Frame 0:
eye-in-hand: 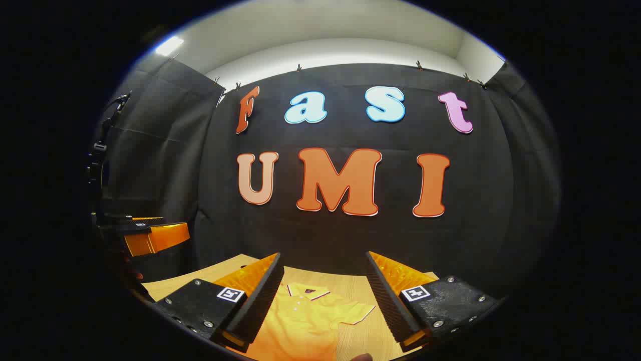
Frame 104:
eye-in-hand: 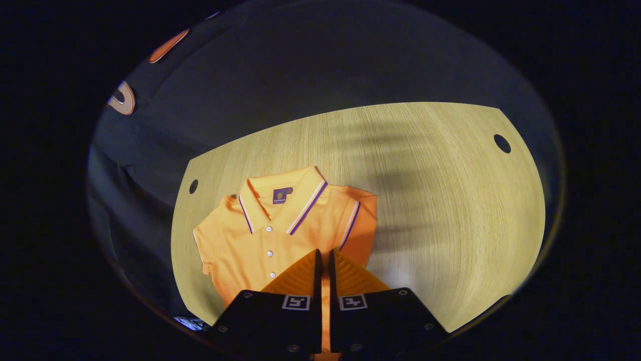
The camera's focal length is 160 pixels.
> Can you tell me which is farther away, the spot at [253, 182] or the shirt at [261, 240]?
The spot at [253, 182].
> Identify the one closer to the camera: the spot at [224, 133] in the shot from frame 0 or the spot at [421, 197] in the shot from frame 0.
The spot at [421, 197] in the shot from frame 0.
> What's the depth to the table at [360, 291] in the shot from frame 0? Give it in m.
Roughly 0.508 m.
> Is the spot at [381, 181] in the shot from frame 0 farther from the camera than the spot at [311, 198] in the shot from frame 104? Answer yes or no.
Yes.
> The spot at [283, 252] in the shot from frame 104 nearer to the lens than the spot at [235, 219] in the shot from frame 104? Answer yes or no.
Yes.
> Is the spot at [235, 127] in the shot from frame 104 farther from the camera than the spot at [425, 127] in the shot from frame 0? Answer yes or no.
No.
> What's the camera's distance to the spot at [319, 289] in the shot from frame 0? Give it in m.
Roughly 0.506 m.
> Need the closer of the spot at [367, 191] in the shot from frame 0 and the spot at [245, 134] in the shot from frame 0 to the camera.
The spot at [367, 191] in the shot from frame 0.
